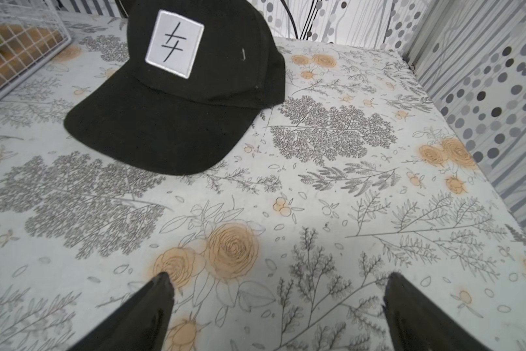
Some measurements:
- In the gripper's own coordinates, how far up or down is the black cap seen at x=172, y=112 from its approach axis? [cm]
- The gripper should go 3.1 centimetres up.
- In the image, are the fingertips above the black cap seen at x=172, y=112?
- No.
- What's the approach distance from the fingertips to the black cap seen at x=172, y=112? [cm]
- 14.5 centimetres from the fingertips.
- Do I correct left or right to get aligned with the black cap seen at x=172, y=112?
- The black cap seen at x=172, y=112? left.
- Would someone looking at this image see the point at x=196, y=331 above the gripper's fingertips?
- No.
